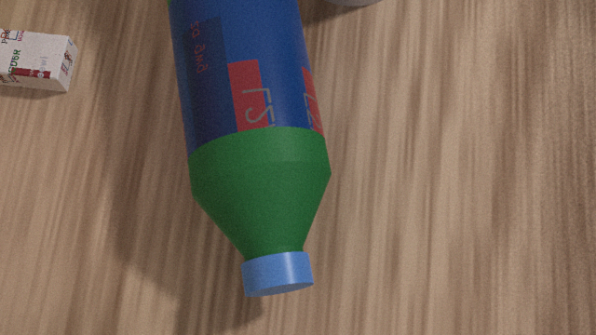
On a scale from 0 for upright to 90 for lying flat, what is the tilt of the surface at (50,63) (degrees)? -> 90
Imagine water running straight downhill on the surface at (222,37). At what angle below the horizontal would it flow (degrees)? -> 13
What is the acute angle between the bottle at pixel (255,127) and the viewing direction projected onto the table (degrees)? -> 11
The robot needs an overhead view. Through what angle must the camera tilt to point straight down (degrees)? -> 18
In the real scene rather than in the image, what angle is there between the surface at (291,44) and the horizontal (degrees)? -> 46
